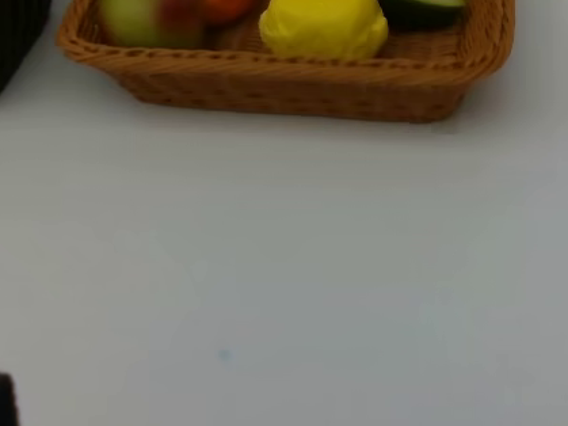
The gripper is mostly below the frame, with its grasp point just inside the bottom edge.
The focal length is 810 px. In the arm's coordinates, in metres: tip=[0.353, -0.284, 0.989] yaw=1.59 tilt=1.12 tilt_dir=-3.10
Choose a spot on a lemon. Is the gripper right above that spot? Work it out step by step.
Lemon: pixel (320, 15)
Spot straight below the gripper: below the image
Gap right in the image ≈ -0.012 m
Gap up in the image ≈ 0.387 m
Image right, in the arm's axes = (cos(yaw), sin(yaw)) = (cos(1.59), sin(1.59)) = (-0.019, 1.000)
Image up, in the arm's axes = (-sin(yaw), cos(yaw)) = (-1.000, -0.019)
Move = gap right × image right + gap up × image up = -0.012 × (-0.019, 1.000) + 0.387 × (-1.000, -0.019) = (-0.387, -0.019) m
Target = tip + move = (0.353, -0.284) + (-0.387, -0.019) = (-0.034, -0.303) m
Distance to move = √((-0.387)² + (-0.019)²) = 0.387 m
Lined up (within 0.02 m)? 0.387 ≥ 0.02, so no
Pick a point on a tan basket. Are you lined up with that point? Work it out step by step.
Tan basket: pixel (418, 82)
Spot straight below the gripper: below the image
Gap right in the image ≈ 0.047 m
Gap up in the image ≈ 0.323 m
Image right, in the arm's axes = (cos(yaw), sin(yaw)) = (cos(1.59), sin(1.59)) = (-0.019, 1.000)
Image up, in the arm's axes = (-sin(yaw), cos(yaw)) = (-1.000, -0.019)
Move = gap right × image right + gap up × image up = 0.047 × (-0.019, 1.000) + 0.323 × (-1.000, -0.019) = (-0.324, 0.041) m
Target = tip + move = (0.353, -0.284) + (-0.324, 0.041) = (0.029, -0.243) m
Distance to move = √((-0.324)² + 0.041²) = 0.327 m
Lined up (within 0.02 m)? 0.327 ≥ 0.02, so no
